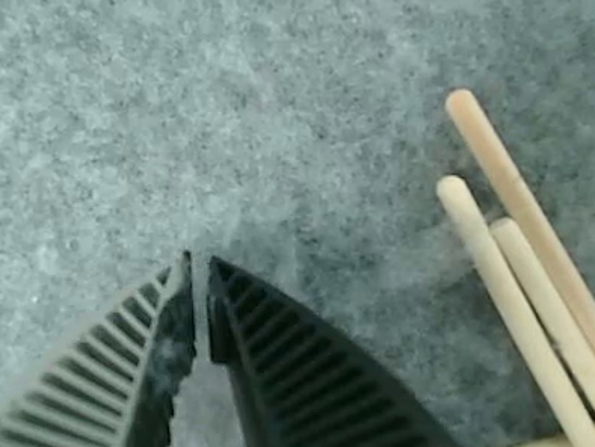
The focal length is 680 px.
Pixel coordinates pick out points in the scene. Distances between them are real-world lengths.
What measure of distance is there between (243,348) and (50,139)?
59mm

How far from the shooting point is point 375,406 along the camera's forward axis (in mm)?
90

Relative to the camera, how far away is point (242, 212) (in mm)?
135

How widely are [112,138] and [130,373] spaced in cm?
5.3

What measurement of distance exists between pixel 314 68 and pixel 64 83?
0.048 m

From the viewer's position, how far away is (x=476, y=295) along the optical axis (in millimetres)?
143

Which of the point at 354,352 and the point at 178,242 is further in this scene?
the point at 178,242

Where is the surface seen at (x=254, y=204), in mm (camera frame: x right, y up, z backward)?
(-9, 4, -135)

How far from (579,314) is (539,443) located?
0.029 meters

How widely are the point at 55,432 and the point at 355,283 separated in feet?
0.232

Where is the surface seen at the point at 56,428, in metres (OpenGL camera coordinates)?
(-0.030, -0.025, -0.085)

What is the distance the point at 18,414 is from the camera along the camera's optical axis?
87 mm

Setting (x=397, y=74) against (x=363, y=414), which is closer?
(x=363, y=414)

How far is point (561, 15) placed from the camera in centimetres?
13.8

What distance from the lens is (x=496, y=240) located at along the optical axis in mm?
133

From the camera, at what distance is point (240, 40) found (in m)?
0.131

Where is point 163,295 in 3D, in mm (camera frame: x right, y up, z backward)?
(-21, -12, -109)

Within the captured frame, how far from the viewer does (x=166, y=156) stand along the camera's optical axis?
13.2 centimetres

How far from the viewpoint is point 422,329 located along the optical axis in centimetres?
14.3

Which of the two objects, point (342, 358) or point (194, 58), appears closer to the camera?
point (342, 358)

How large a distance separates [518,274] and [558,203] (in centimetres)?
2.0
